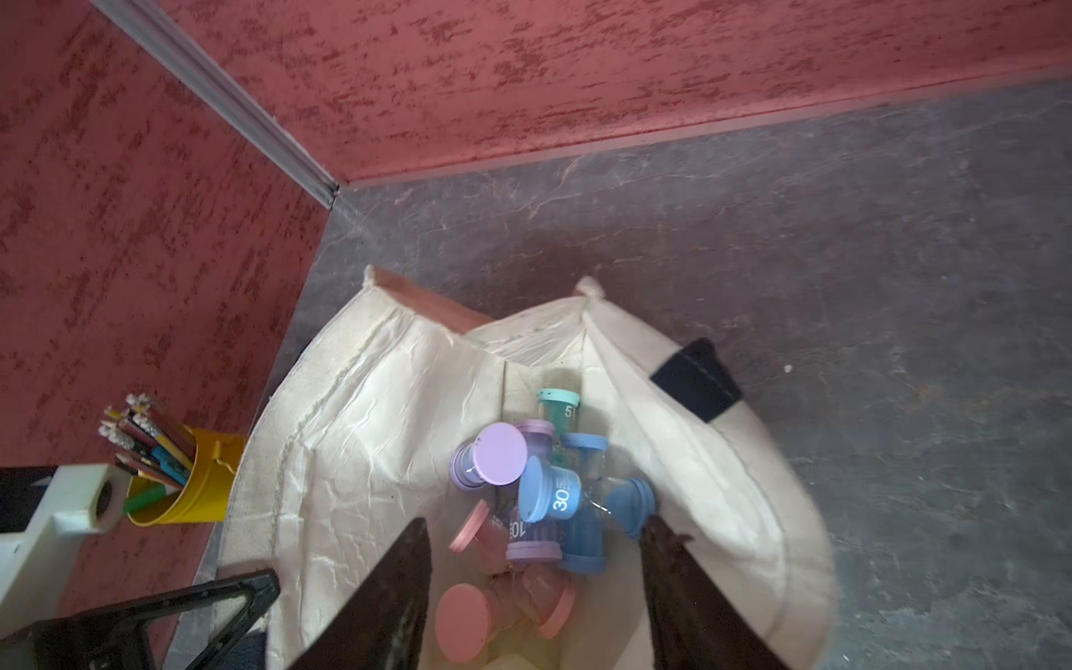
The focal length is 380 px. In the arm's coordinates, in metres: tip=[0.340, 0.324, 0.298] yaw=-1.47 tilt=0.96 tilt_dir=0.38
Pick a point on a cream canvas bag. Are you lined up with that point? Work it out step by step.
Cream canvas bag: pixel (371, 465)
Spot straight below the gripper: (644, 529)
Offset right in the image: about -0.184 m
Offset up in the image: about 0.040 m
Image right, in the arm's axes = (cos(yaw), sin(yaw)) = (cos(-1.47), sin(-1.47)) = (0.101, -0.995)
Image up, in the arm's axes = (-sin(yaw), cos(yaw)) = (0.995, 0.101)
Move = offset right * image right + offset up * image up = -0.184 * (0.101, -0.995) + 0.040 * (0.995, 0.101) = (0.021, 0.187) m
New position = tip + move = (0.340, 0.324) + (0.021, 0.187) = (0.361, 0.511) m
Distance to move = sqrt(0.021^2 + 0.187^2) = 0.188 m
Lined up (within 0.02 m)? 0.188 >= 0.02, so no
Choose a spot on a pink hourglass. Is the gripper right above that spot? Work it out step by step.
Pink hourglass: pixel (482, 616)
Spot straight below the gripper: (644, 529)
Offset right in the image: about -0.105 m
Offset up in the image: about -0.052 m
Image right, in the arm's axes = (cos(yaw), sin(yaw)) = (cos(-1.47), sin(-1.47)) = (0.101, -0.995)
Image up, in the arm's axes = (-sin(yaw), cos(yaw)) = (0.995, 0.101)
Move = offset right * image right + offset up * image up = -0.105 * (0.101, -0.995) + (-0.052) * (0.995, 0.101) = (-0.062, 0.099) m
New position = tip + move = (0.340, 0.324) + (-0.062, 0.099) = (0.278, 0.423) m
Distance to move = sqrt((-0.062)^2 + 0.099^2) = 0.117 m
Lined up (within 0.02 m)? 0.117 >= 0.02, so no
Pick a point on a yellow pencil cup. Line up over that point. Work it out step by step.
Yellow pencil cup: pixel (196, 481)
Spot straight below the gripper: (644, 529)
Offset right in the image: about -0.416 m
Offset up in the image: about 0.033 m
Image right, in the arm's axes = (cos(yaw), sin(yaw)) = (cos(-1.47), sin(-1.47)) = (0.101, -0.995)
Image up, in the arm's axes = (-sin(yaw), cos(yaw)) = (0.995, 0.101)
Move = offset right * image right + offset up * image up = -0.416 * (0.101, -0.995) + 0.033 * (0.995, 0.101) = (-0.009, 0.417) m
New position = tip + move = (0.340, 0.324) + (-0.009, 0.417) = (0.331, 0.741) m
Distance to move = sqrt((-0.009)^2 + 0.417^2) = 0.417 m
Lined up before the move (within 0.02 m)? 0.417 >= 0.02, so no
